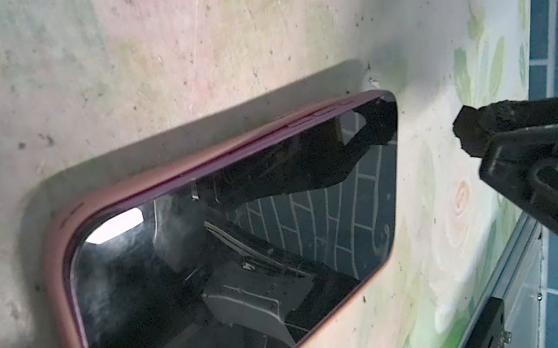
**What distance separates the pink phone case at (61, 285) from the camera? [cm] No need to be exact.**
9cm.

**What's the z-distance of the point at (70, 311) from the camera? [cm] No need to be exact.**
9cm.

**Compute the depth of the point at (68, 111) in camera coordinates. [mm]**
92mm.

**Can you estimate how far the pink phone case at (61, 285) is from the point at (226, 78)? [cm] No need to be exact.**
7cm.

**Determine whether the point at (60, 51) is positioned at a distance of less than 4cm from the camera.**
No.

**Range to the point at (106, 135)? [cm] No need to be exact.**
10cm.

